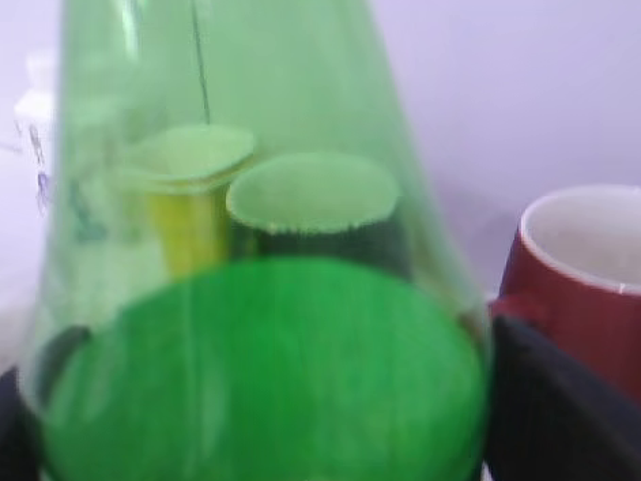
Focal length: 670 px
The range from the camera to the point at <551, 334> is 254 millimeters.
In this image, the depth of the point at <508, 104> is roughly 337 millimeters.
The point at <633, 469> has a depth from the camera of 75 millimeters.
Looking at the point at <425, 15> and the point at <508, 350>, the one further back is the point at <425, 15>.
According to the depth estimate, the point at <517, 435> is 105 millimeters from the camera.
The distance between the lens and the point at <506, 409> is 108 millimeters.
